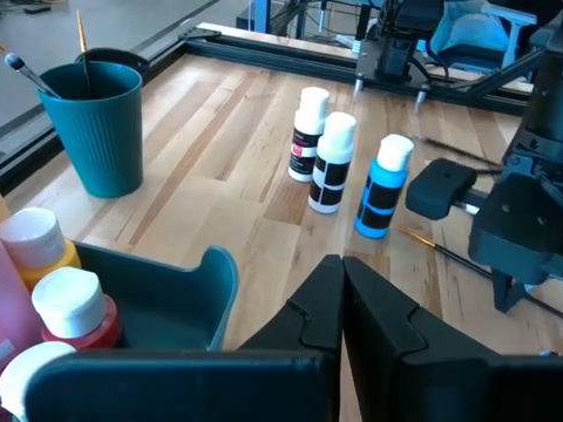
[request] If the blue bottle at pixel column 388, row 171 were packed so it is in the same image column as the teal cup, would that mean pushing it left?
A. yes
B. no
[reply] A
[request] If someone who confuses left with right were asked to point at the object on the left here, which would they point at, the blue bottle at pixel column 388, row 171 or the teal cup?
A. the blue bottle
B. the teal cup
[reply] A
